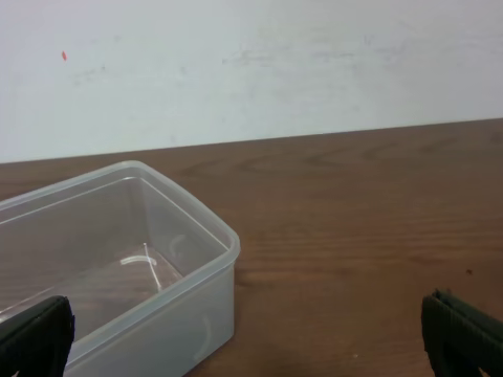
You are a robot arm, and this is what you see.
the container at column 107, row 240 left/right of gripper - left
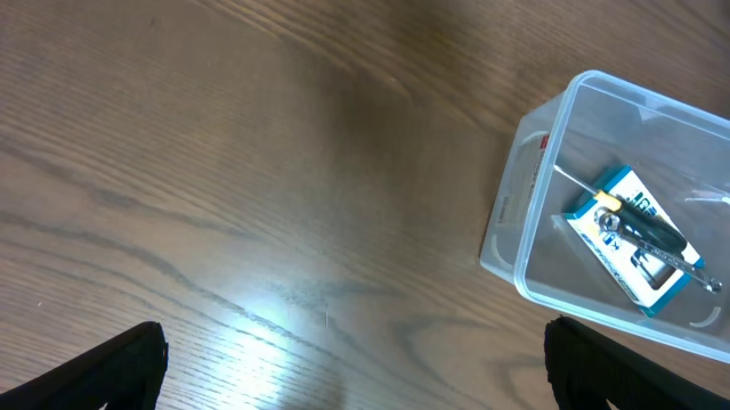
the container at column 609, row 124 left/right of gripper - right
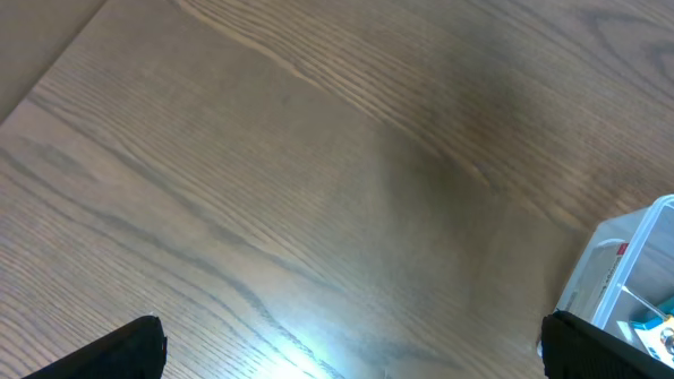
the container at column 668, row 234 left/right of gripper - right
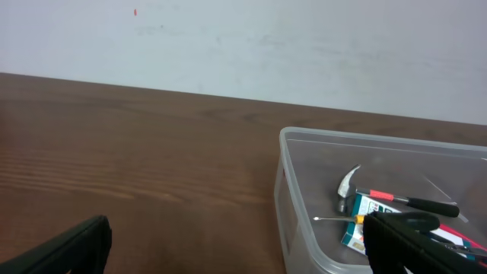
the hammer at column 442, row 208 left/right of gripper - right
